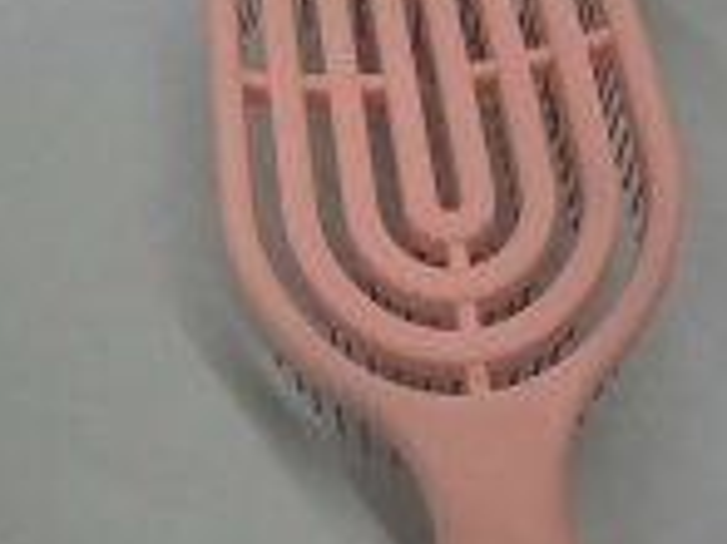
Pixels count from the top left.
Query: Can you tell how far the spot at 526,492 is from the camera, in mm?
Result: Approx. 153mm.
Query: Depth of the spot at 254,437 from the viewer, in mm?
Result: Approx. 183mm.
Query: Is the spot at 22,269 nearer the camera than the spot at 323,309, or is it the reverse?
Result: The spot at 323,309.
Query: Has the spot at 264,220 got more than 80mm of space between it and the camera? (yes/no)
Result: Yes.
